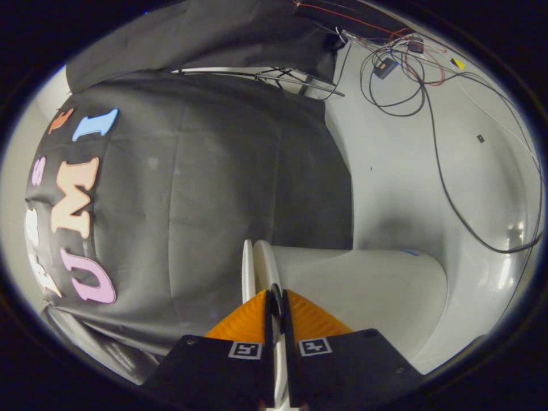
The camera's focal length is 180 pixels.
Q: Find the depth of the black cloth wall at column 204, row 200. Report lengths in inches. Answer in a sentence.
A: The black cloth wall at column 204, row 200 appears at a camera distance of 19.0 inches.
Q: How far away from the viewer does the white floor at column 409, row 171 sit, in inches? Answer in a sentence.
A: In camera coordinates, the white floor at column 409, row 171 has a depth of 12.1 inches.
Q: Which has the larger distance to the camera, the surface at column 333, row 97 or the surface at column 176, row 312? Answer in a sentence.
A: Of the surface at column 333, row 97 and the surface at column 176, row 312, the more remote from the camera is the surface at column 333, row 97.
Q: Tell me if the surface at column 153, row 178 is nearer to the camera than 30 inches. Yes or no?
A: yes
